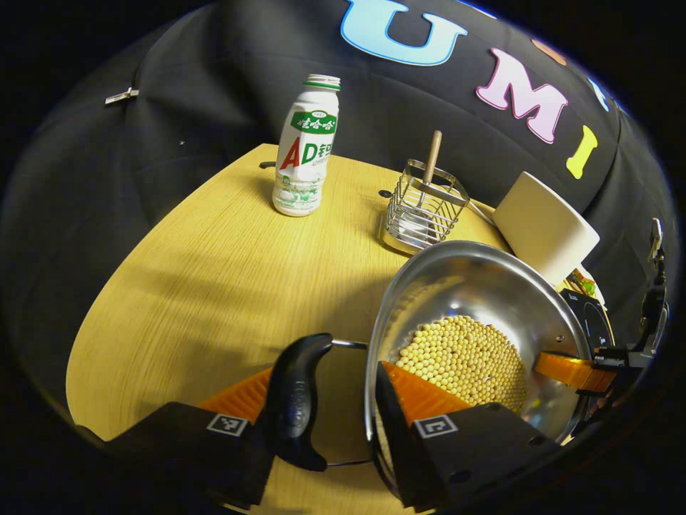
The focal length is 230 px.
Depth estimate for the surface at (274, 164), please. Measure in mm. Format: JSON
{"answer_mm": 371}
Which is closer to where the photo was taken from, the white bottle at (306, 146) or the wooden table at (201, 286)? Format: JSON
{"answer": "wooden table"}
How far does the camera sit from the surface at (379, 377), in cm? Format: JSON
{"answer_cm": 10.8}
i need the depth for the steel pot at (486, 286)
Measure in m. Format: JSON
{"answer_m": 0.213}
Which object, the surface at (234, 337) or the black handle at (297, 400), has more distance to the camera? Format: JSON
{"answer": "surface at (234, 337)"}
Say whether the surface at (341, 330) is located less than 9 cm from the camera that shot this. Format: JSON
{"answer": false}
